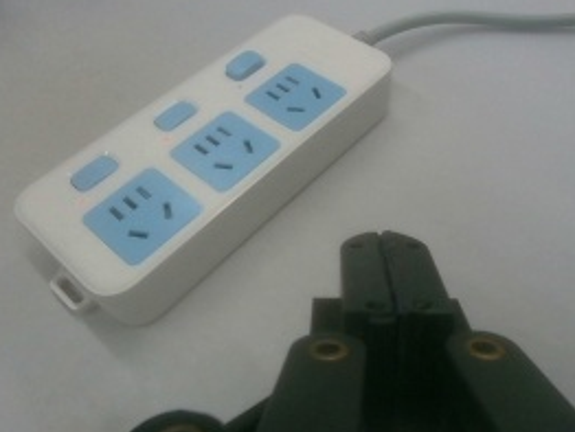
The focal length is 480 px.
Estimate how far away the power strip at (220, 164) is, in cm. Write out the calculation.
Real size ~ 17.6 cm
Endpoints: (53, 278), (384, 54)
Size in pixels = sqrt((384 - 53)**2 + (278 - 54)**2) = 400 px
Depth = focal length * real size / size in pixels = 480 * 17.6 / 400 = 21.1 cm
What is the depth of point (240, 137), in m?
0.200
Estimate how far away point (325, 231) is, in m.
0.209
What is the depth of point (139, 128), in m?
0.205
